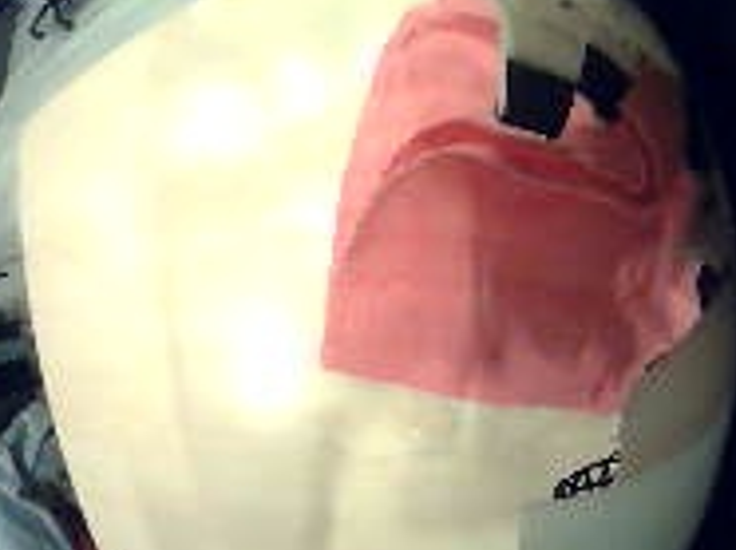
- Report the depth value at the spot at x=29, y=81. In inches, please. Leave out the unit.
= 33.9
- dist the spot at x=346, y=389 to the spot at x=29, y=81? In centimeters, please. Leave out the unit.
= 247.1
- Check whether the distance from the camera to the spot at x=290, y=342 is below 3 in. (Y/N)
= N
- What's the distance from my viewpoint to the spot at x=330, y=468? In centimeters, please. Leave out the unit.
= 16.7
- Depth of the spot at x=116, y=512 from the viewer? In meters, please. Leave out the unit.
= 0.160
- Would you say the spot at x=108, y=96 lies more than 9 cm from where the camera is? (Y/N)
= Y
